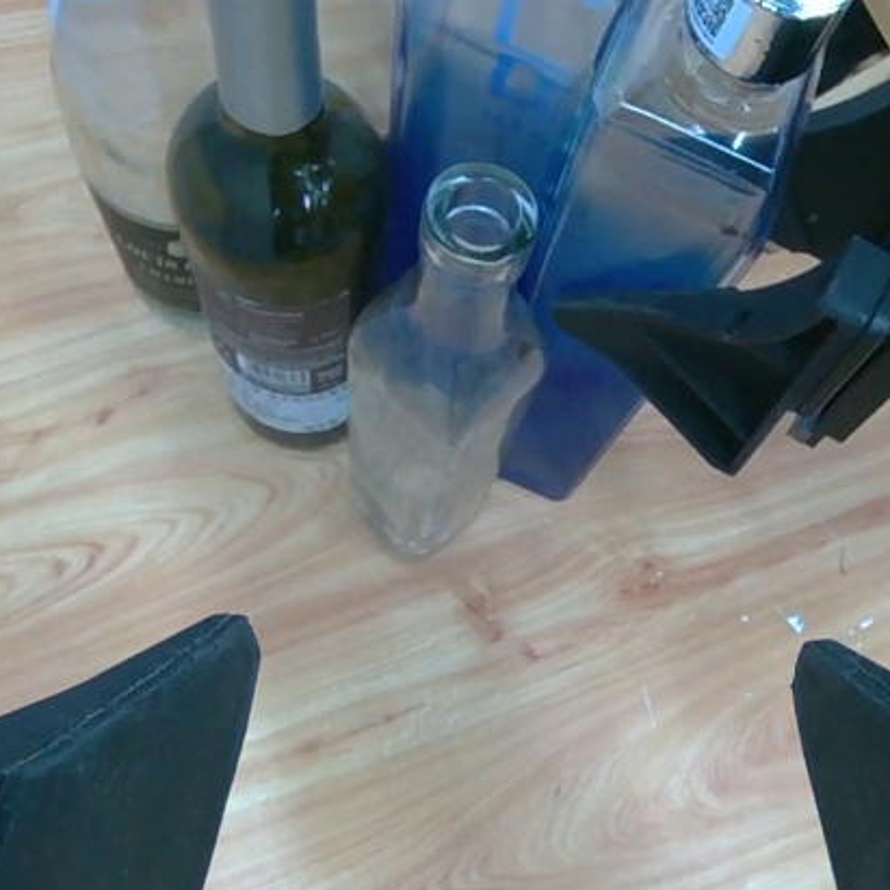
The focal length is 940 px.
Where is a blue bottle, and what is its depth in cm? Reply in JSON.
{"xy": [696, 98], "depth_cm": 22.3}
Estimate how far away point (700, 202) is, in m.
0.24
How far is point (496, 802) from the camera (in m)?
0.45
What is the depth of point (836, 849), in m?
0.13
